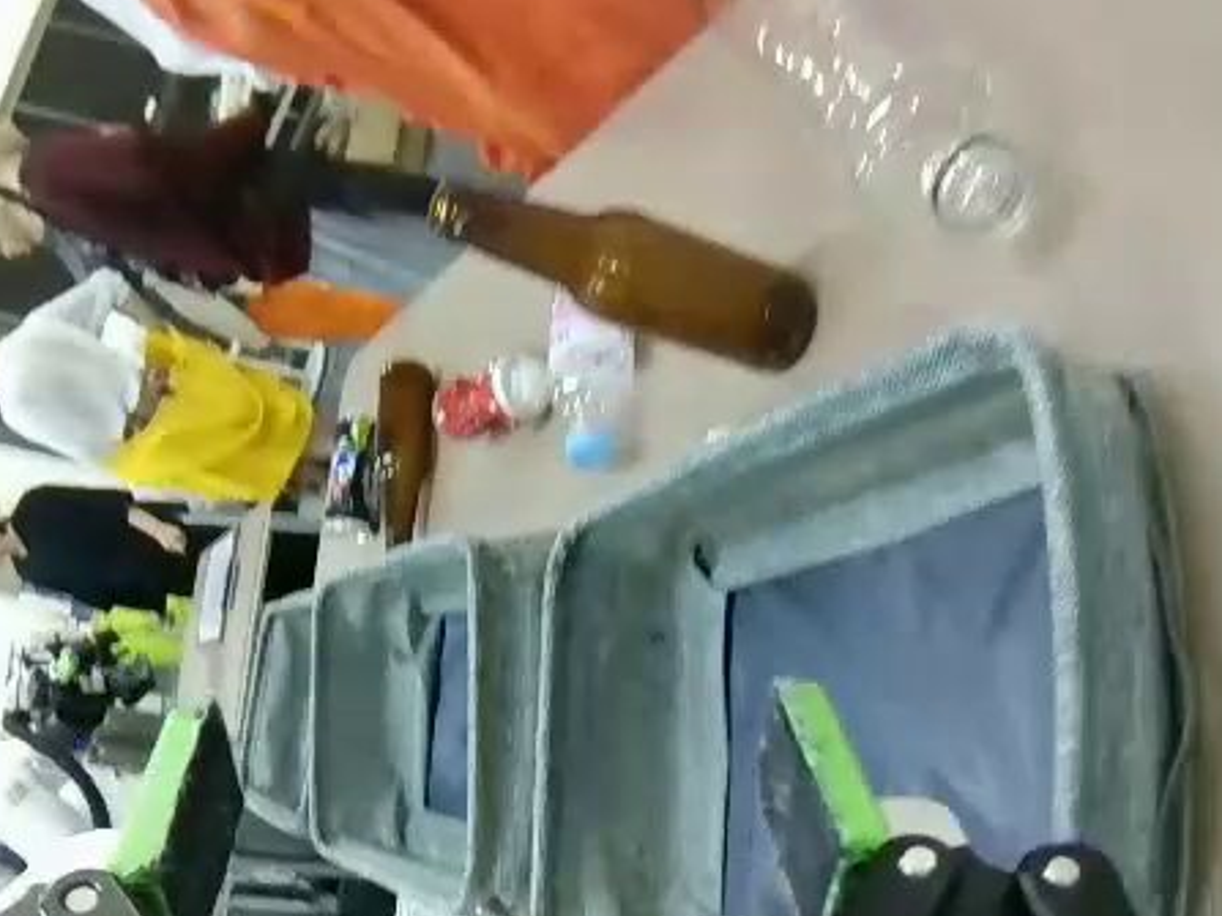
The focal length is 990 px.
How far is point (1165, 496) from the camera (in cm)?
25.6
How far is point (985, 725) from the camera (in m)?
0.313
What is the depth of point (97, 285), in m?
2.576
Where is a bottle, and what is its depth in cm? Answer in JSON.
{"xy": [641, 272], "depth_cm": 43.1}
